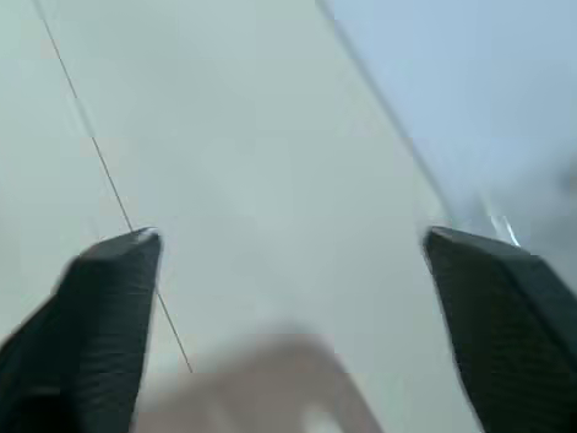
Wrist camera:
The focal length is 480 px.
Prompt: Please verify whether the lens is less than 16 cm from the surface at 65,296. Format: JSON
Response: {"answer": true}

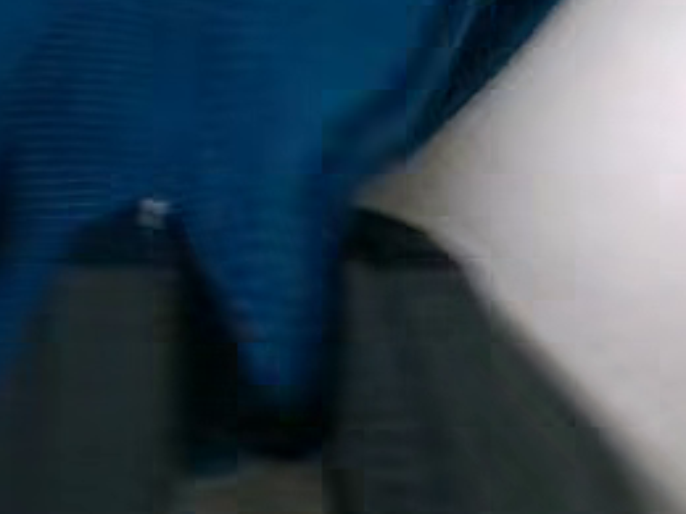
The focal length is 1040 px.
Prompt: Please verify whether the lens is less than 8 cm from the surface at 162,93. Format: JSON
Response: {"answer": false}

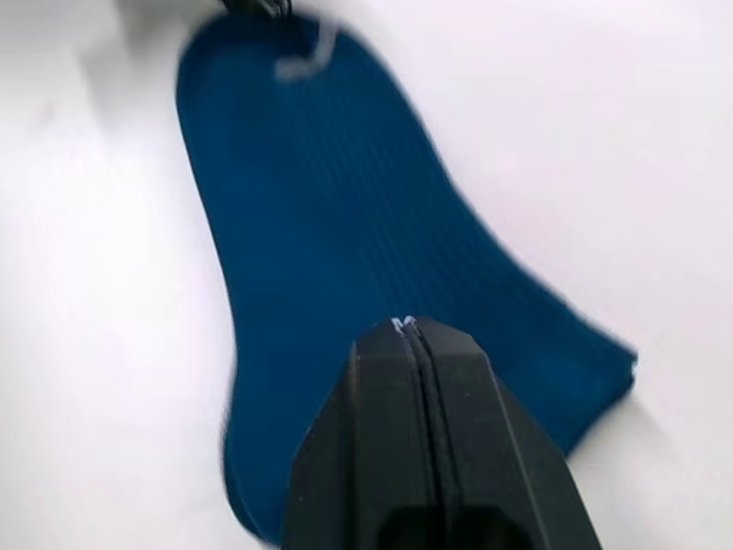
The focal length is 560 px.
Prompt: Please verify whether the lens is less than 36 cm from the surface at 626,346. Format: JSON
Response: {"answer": true}

